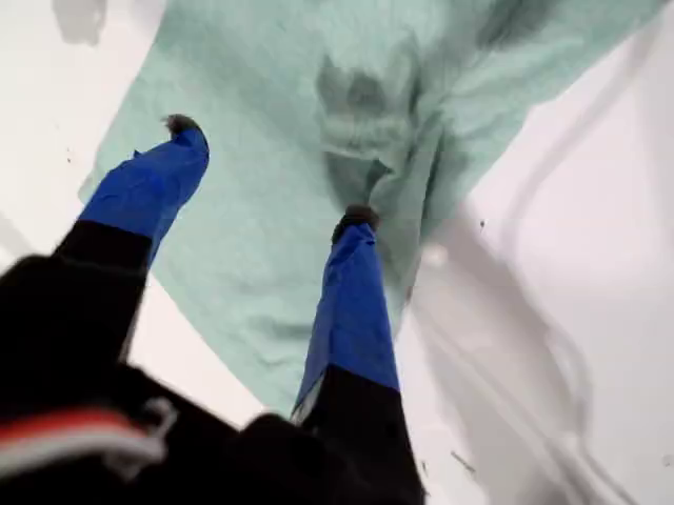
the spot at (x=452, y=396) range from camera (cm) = 29.9
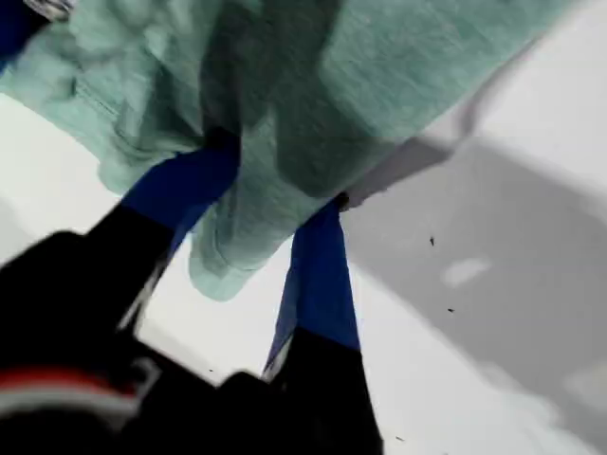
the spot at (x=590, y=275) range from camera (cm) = 12.0
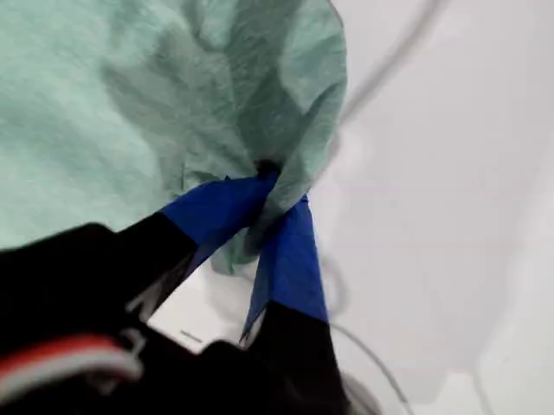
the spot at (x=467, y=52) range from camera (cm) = 16.8
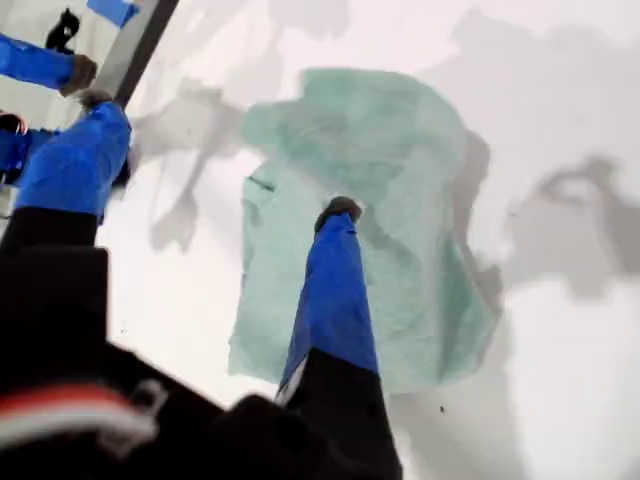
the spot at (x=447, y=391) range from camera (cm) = 29.8
